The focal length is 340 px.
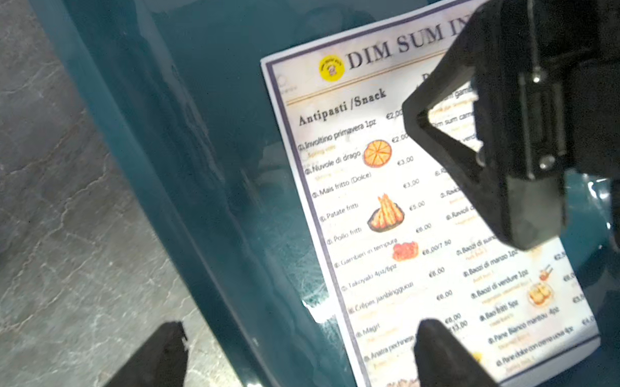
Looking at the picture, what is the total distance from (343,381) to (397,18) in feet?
0.601

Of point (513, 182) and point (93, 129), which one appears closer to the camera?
point (513, 182)

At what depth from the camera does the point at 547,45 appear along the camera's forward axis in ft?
0.274

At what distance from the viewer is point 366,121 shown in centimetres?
18.2

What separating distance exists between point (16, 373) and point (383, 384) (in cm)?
17.4

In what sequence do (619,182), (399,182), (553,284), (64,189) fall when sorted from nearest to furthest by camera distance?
(619,182)
(64,189)
(399,182)
(553,284)

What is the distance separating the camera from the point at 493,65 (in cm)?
9.3

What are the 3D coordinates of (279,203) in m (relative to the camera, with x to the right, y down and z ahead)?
(-0.016, 0.004, 0.176)

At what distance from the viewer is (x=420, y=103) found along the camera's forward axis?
13.8 cm

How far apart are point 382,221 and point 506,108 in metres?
0.103

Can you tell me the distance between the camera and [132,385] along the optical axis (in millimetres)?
73

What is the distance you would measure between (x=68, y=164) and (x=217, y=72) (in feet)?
0.267

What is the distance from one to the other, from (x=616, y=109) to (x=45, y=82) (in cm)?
20.8

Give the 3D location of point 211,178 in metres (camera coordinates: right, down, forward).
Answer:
(-0.048, -0.008, 0.165)

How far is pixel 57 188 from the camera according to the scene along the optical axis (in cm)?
15.5

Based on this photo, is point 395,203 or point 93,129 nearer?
point 93,129

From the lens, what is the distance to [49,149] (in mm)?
152

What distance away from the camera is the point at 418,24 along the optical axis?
18.6cm

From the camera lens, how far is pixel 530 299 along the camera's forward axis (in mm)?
208

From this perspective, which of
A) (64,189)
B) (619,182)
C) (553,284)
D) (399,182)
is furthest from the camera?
(553,284)

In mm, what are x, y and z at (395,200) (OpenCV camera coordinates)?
(45, 2, 189)

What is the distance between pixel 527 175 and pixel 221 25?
0.144 metres
